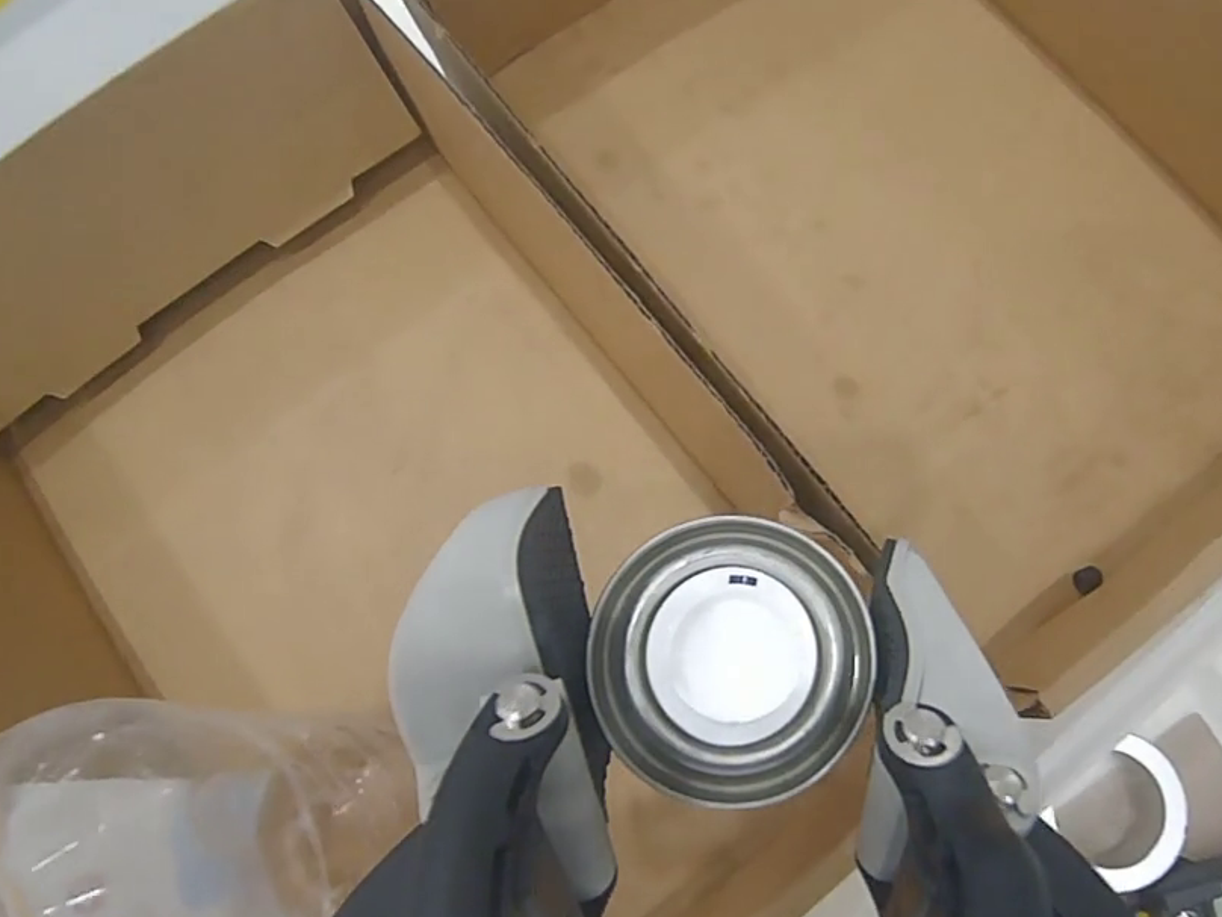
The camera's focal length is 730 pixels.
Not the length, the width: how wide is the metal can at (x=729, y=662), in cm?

4.4 cm

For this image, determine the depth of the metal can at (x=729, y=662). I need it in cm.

11.4 cm

